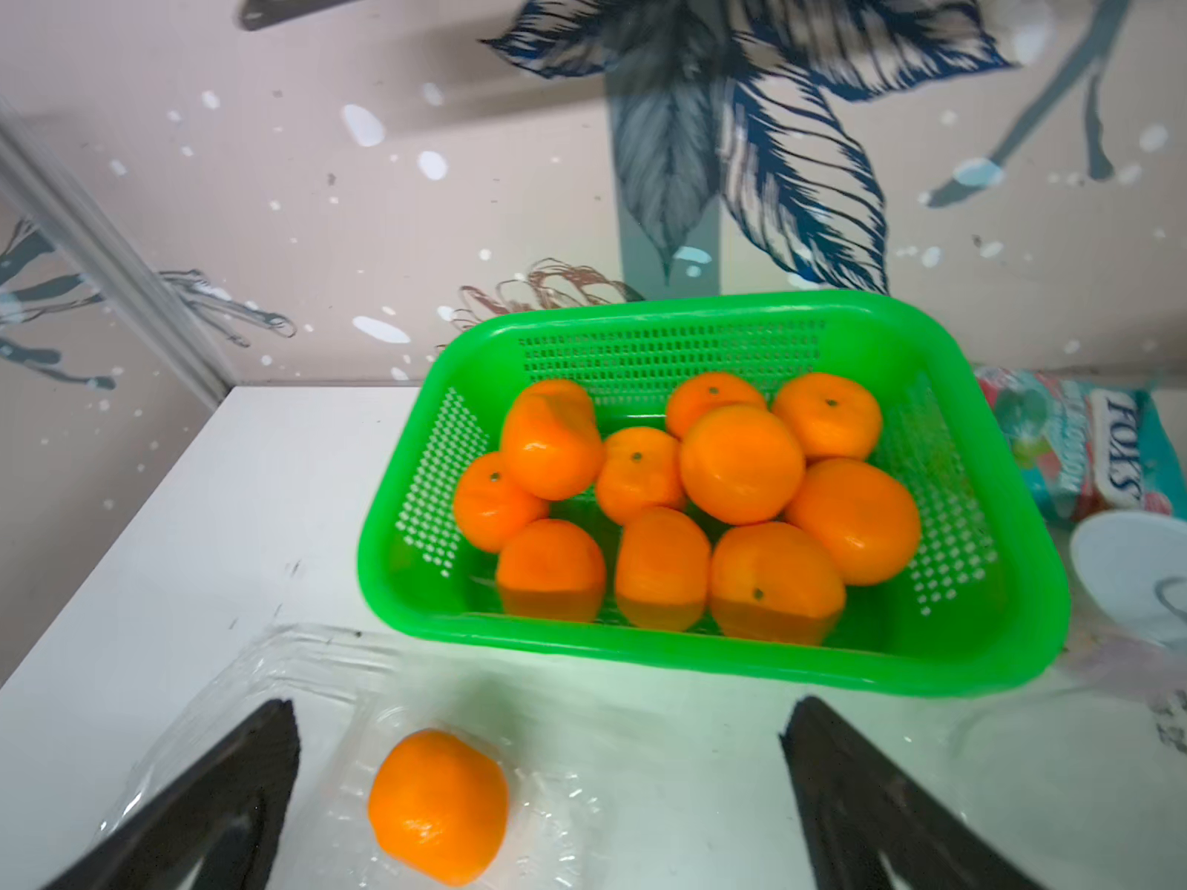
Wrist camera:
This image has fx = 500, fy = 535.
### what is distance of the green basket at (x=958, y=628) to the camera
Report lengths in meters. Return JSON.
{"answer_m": 0.267}

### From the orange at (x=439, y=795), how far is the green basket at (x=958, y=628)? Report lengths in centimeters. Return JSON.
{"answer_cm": 28.5}

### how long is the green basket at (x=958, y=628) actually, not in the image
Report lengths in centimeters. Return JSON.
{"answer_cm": 37.5}

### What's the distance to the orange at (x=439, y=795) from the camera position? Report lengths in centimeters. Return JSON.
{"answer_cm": 25.1}

